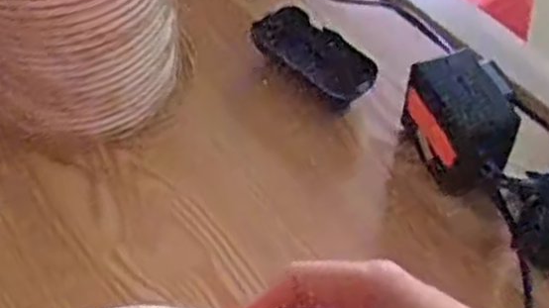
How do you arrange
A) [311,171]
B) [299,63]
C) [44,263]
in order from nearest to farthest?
[44,263] → [311,171] → [299,63]

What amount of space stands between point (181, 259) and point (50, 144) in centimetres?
13.5

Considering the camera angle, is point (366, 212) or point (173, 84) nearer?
point (366, 212)

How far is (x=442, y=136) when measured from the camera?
0.557 metres

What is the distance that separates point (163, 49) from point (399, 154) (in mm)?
194

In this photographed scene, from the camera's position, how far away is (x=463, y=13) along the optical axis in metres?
0.709

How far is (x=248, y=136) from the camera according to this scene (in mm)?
602

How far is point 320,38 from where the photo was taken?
661mm

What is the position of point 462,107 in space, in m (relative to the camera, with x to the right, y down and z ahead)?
(0.128, -0.032, 0.549)

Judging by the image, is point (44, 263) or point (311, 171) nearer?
point (44, 263)

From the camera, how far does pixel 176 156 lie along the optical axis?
58.9cm

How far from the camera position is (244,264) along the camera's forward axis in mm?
537

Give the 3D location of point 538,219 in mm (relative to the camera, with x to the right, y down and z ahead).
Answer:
(176, 44, 534)

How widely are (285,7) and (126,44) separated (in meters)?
0.177

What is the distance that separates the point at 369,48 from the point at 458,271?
209 millimetres

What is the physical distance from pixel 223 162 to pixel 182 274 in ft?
0.315

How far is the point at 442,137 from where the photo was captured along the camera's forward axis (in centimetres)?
55.7

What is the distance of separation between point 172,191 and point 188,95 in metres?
0.090

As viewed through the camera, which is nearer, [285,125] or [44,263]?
[44,263]

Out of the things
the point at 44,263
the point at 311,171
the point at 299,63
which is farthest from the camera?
the point at 299,63

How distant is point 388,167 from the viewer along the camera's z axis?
0.579 m

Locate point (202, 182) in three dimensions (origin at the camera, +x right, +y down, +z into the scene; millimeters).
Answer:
(-52, 21, 576)

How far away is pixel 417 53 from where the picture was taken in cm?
62.7
